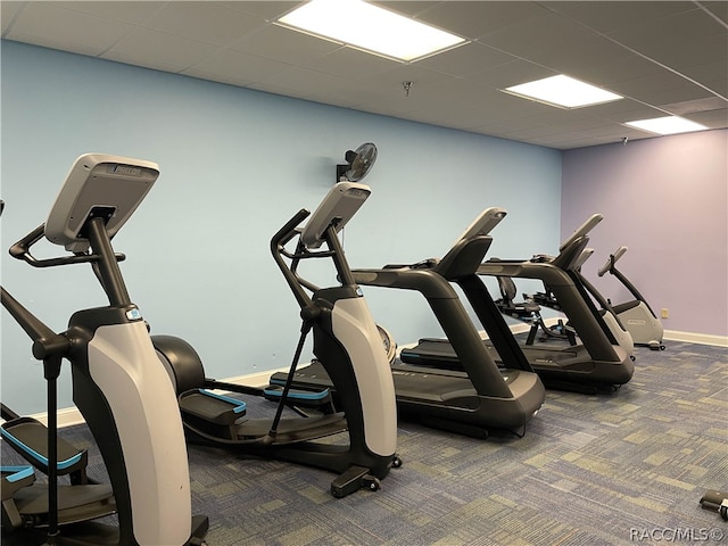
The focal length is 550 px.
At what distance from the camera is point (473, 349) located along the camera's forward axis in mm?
3539

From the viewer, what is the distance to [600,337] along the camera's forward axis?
4469mm

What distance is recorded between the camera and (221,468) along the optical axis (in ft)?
10.1

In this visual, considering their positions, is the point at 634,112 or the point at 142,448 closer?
the point at 142,448

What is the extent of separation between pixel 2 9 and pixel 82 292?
181 centimetres

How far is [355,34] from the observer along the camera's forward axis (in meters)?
3.55

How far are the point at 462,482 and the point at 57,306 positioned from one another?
292 cm

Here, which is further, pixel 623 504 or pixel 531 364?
pixel 531 364

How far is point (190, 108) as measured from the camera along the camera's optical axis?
4.33 m

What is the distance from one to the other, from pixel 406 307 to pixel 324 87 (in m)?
2.58

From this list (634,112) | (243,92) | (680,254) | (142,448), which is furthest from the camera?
(680,254)

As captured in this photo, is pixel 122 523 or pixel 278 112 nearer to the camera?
pixel 122 523

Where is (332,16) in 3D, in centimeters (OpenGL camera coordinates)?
(-19, 154, -329)

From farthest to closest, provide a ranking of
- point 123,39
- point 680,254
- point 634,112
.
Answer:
point 680,254 → point 634,112 → point 123,39

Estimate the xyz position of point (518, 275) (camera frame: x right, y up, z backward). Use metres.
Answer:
(1.26, -0.02, -4.49)

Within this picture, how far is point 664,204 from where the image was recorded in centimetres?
703

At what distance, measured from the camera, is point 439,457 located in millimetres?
3232

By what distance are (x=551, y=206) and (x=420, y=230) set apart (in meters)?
2.78

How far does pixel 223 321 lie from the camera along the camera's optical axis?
4.61 metres

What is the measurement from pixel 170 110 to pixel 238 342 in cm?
195

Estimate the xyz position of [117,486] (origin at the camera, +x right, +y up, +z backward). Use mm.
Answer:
(-880, -762, -1962)

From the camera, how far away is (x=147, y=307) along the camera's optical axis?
13.6ft

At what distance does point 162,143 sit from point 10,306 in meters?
2.49
